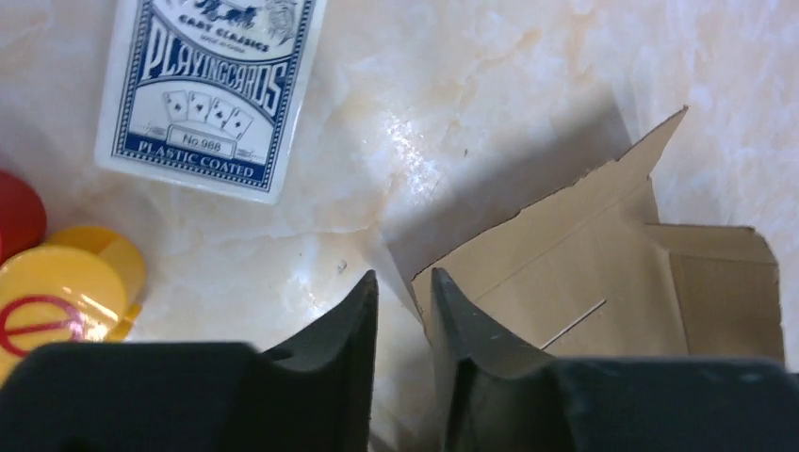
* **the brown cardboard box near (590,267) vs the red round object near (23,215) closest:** the red round object
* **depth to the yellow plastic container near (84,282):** 14 centimeters
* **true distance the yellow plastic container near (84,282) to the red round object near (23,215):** 3 centimeters
